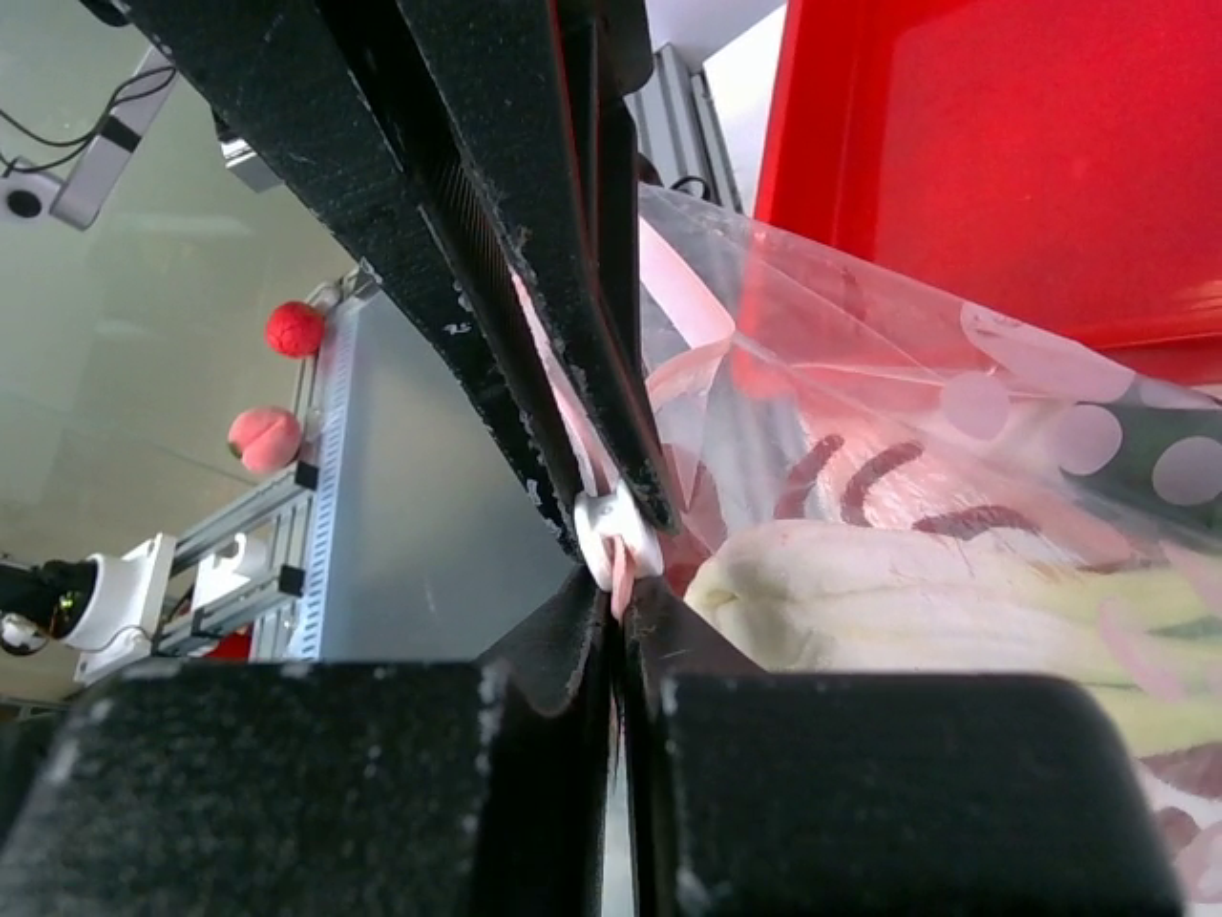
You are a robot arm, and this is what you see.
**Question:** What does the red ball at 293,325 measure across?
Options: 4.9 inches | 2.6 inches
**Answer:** 2.6 inches

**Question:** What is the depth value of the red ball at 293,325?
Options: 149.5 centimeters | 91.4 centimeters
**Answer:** 91.4 centimeters

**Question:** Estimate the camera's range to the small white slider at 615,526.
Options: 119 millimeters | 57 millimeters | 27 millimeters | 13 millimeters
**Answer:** 119 millimeters

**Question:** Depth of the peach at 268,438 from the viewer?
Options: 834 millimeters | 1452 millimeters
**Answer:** 834 millimeters

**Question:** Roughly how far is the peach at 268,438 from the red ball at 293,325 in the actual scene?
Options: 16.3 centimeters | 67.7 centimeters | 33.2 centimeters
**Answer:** 16.3 centimeters

